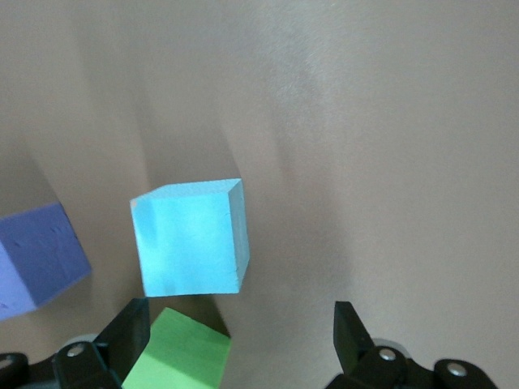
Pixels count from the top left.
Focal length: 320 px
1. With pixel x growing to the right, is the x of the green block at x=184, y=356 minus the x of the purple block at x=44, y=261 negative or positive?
positive
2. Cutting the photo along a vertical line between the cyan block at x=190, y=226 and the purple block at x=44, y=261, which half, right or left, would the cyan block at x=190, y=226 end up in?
right
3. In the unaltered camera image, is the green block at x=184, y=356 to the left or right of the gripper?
left
